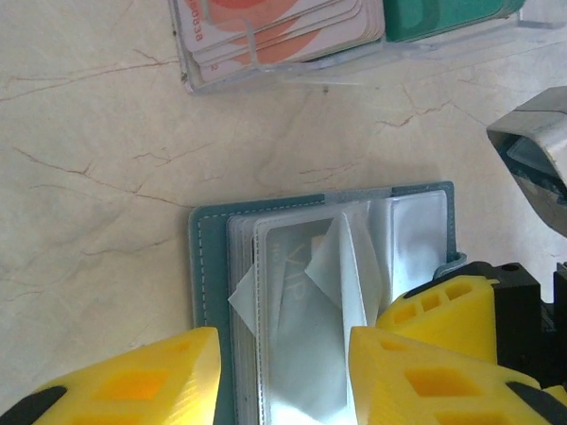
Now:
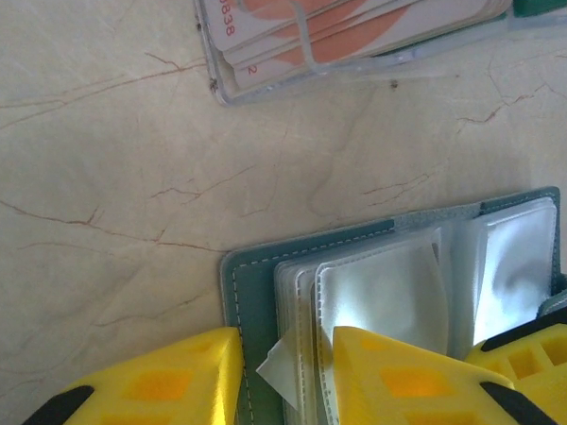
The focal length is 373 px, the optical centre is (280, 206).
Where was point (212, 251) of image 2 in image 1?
[178, 206]
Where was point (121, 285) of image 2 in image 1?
[106, 224]
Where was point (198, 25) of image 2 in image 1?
[174, 32]
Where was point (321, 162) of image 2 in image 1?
[266, 145]
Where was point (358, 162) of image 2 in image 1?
[296, 148]
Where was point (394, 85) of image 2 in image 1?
[326, 90]
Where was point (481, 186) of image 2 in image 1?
[397, 177]
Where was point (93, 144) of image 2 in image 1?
[90, 113]
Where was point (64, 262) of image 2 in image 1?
[64, 201]
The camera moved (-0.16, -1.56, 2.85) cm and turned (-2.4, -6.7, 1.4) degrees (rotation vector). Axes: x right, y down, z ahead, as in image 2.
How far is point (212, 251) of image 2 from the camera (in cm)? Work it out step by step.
Match in image 1: (178, 206)
Lens distortion: small
Corrected for the turn = (178, 206) rotated by (2.4, 6.7, -1.4) degrees = (223, 192)
Parallax in y = 192 − 251 = -59 px
Pixels from centre = 192 − 206 = -14 px
Depth = (focal length × move down − pixels from centre × move ahead) ÷ parallax = (373 × (-1.56) − (-14) × 2.85) ÷ (-59) = (-581.88 − (-39.9)) ÷ (-59) = -541.98 ÷ (-59) = 9.2 cm
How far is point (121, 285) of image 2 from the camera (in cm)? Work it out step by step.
Match in image 1: (106, 224)
Lens distortion: small
Corrected for the turn = (106, 224) rotated by (2.4, 6.7, -1.4) degrees = (157, 211)
Parallax in y = 211 − 285 = -74 px
Pixels from centre = 211 − 206 = 5 px
Depth = (focal length × move down − pixels from centre × move ahead) ÷ parallax = (373 × (-1.56) − 5 × 2.85) ÷ (-74) = (-581.88 − 14.25) ÷ (-74) = -596.13 ÷ (-74) = 8.1 cm
